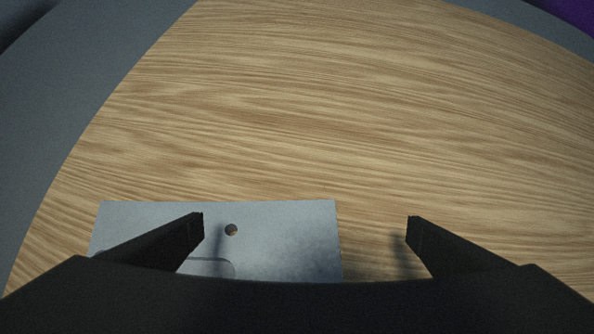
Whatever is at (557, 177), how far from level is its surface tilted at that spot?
0 degrees.
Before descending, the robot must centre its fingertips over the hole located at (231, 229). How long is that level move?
0.05 m.
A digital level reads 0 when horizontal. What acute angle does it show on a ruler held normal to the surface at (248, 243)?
90 degrees.
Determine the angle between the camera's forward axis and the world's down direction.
34 degrees.
